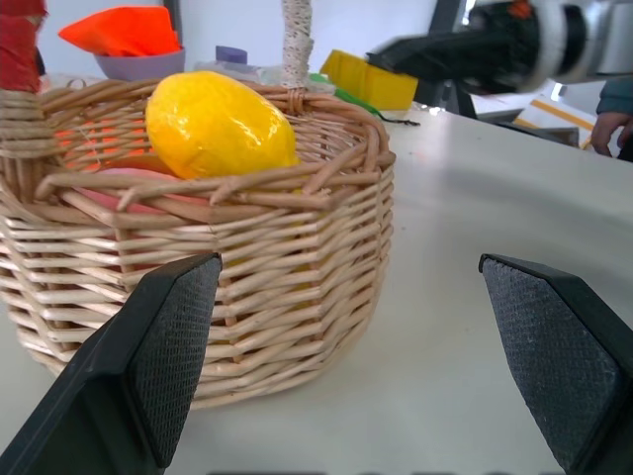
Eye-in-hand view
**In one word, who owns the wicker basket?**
Unknown

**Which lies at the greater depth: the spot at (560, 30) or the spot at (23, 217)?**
Looks like the spot at (560, 30).

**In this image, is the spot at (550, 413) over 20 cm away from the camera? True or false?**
false

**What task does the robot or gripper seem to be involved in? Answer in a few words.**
Moving items into or out of a basket

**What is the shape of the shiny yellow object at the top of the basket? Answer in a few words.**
Rounded oval

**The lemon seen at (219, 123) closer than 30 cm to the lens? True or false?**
true

